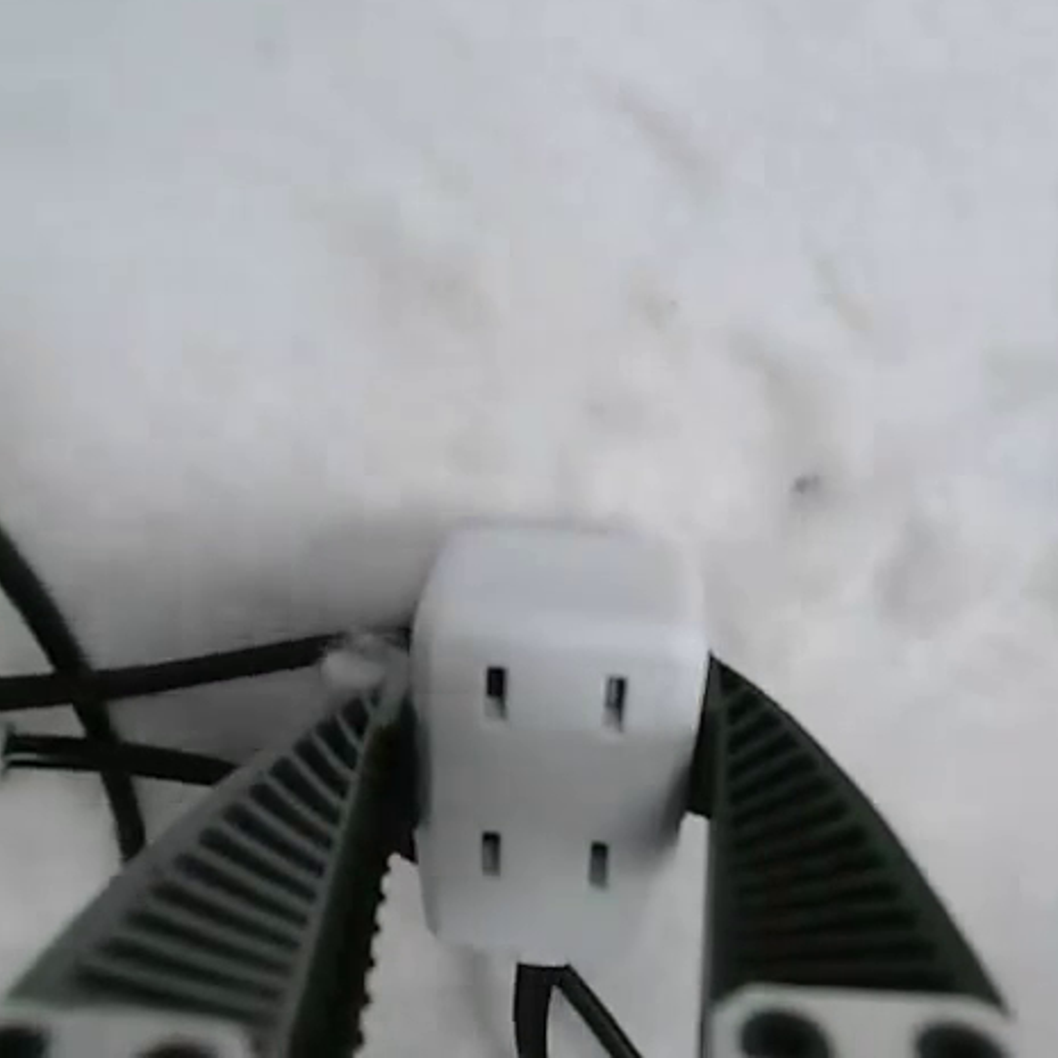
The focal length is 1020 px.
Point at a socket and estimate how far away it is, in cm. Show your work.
Position in the image: (556, 763)
Edge pixels: (559, 524), (559, 956)
Size in the image = 956 - 524 = 432 px
Physical size ≈ 5.4 cm
Depth = focal length · physical size / size in the image = 1020 · 5.4 / 432 = 12.8 cm
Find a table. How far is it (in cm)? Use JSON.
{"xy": [806, 240], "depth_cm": 11.9}
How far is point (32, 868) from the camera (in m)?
0.161
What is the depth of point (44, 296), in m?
0.121
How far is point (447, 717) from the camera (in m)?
0.116
